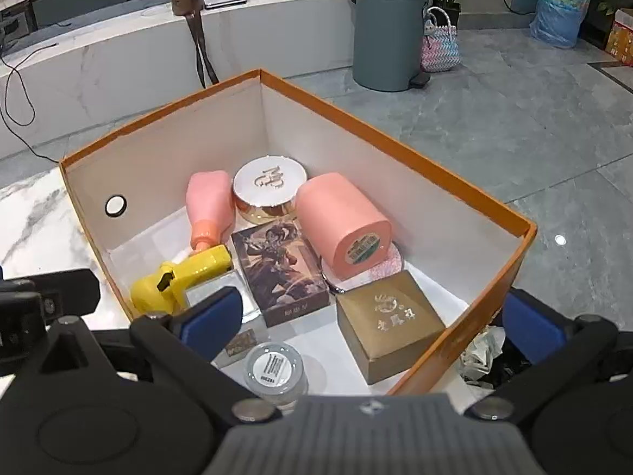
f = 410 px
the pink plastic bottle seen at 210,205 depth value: 0.332 m
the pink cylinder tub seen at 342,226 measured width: 0.059 m
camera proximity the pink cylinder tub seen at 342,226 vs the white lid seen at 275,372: The white lid
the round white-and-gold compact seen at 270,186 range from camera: 0.370 m
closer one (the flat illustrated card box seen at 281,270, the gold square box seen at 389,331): The gold square box
